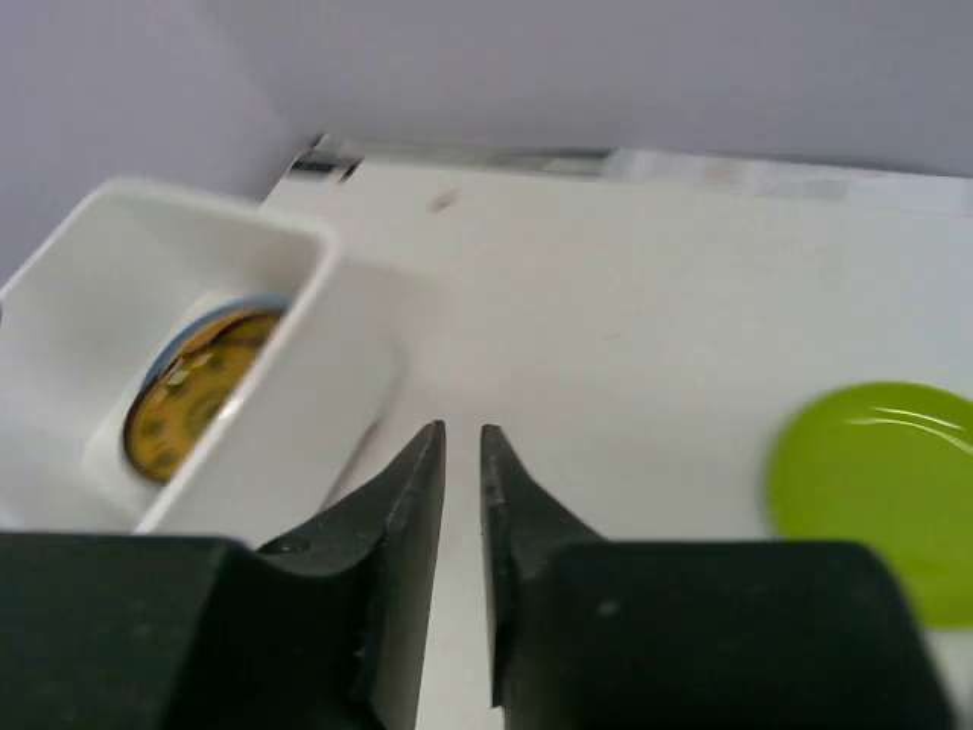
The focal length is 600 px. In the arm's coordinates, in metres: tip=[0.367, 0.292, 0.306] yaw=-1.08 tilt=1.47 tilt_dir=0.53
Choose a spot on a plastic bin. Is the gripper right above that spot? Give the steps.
Plastic bin: pixel (228, 227)
Where the gripper would land: (630, 631)
Error right in the image ~ -0.252 m
Error up in the image ~ 0.282 m
Image right, in the arm's axes = (cos(yaw), sin(yaw)) = (cos(-1.08), sin(-1.08)) = (0.471, -0.882)
Image up, in the arm's axes = (-sin(yaw), cos(yaw)) = (0.882, 0.471)
Move = error right * image right + error up * image up = -0.252 * (0.471, -0.882) + 0.282 * (0.882, 0.471) = (0.130, 0.355) m
Goal = tip + move = (0.367, 0.292) + (0.130, 0.355) = (0.497, 0.647) m
Distance to move = sqrt(0.130**2 + 0.355**2) = 0.378 m
Lined up (within 0.02 m)? 0.378 >= 0.02, so no
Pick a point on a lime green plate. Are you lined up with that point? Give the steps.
Lime green plate: pixel (873, 479)
Where the gripper would land: (630, 631)
Error right in the image ~ 0.161 m
Error up in the image ~ 0.079 m
Image right, in the arm's axes = (cos(yaw), sin(yaw)) = (cos(-1.08), sin(-1.08)) = (0.471, -0.882)
Image up, in the arm's axes = (-sin(yaw), cos(yaw)) = (0.882, 0.471)
Move = error right * image right + error up * image up = 0.161 * (0.471, -0.882) + 0.079 * (0.882, 0.471) = (0.146, -0.105) m
Goal = tip + move = (0.367, 0.292) + (0.146, -0.105) = (0.513, 0.187) m
Distance to move = sqrt(0.146**2 + (-0.105)**2) = 0.180 m
Lined up (within 0.02 m)? 0.180 >= 0.02, so no
